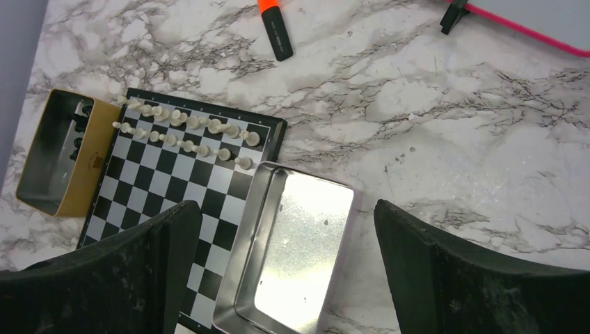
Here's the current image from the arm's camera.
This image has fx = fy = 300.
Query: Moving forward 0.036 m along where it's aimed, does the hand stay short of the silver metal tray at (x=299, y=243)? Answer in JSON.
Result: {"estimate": true}
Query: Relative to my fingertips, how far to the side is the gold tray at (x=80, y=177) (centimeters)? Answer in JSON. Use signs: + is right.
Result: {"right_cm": -31.8}
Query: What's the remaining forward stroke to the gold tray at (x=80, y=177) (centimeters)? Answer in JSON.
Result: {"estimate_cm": 19.6}
